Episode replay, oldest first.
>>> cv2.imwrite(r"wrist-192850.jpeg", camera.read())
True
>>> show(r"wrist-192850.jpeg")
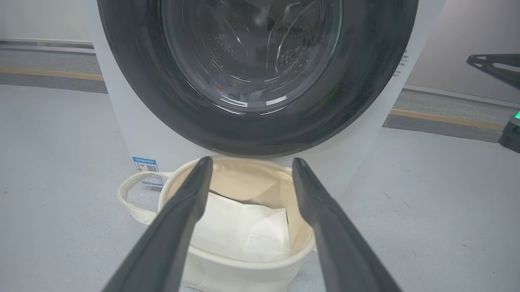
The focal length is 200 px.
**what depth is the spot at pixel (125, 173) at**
68.0 centimetres

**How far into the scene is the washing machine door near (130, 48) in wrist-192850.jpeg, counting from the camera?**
33.8 centimetres

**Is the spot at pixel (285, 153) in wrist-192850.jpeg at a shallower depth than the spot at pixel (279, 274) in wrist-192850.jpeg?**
no

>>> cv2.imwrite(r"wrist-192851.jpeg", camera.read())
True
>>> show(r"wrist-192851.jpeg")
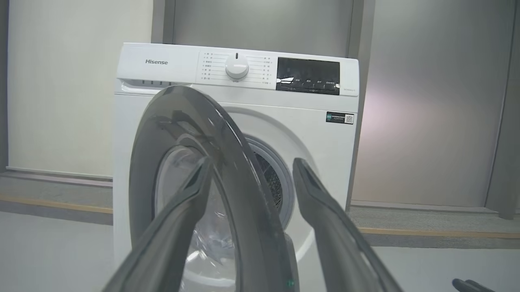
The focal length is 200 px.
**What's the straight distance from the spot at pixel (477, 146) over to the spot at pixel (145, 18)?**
230.1 centimetres

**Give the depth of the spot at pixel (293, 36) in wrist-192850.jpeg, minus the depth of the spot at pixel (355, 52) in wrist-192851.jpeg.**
-76.9 centimetres

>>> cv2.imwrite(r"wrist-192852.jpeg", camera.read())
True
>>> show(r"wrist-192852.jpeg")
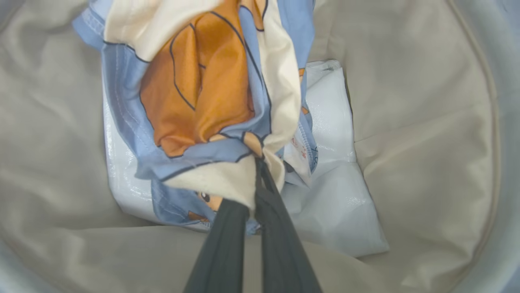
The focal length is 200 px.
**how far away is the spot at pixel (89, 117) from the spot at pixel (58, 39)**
7.3 centimetres

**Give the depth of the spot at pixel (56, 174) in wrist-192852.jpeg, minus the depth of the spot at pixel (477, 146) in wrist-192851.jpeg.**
-112.5 centimetres

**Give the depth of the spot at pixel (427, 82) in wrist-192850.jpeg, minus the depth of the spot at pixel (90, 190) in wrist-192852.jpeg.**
97.4 centimetres

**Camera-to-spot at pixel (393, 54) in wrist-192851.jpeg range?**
118.8 centimetres

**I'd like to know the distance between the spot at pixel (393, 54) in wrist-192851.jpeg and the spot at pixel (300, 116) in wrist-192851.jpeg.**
111.1 centimetres

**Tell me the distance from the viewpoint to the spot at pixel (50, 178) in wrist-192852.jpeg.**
15.4 centimetres

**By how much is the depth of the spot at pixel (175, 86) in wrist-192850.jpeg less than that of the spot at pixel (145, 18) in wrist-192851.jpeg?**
76.7 centimetres

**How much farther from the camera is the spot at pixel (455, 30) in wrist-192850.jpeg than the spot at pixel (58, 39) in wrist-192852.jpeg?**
82.5 centimetres

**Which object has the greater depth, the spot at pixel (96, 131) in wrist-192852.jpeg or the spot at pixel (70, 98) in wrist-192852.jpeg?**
the spot at pixel (96, 131) in wrist-192852.jpeg

